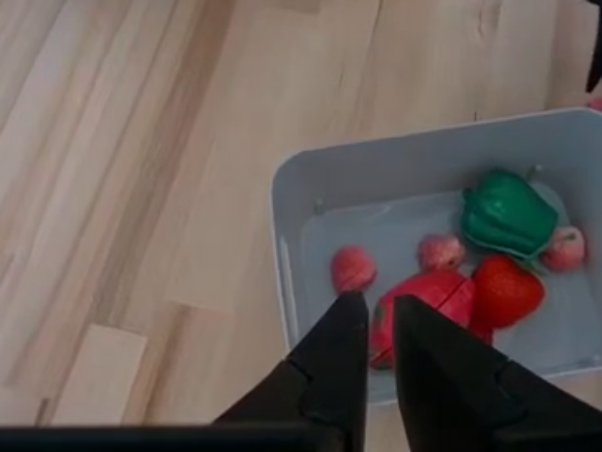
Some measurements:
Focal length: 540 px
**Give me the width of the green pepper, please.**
56 millimeters

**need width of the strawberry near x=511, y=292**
41 millimeters

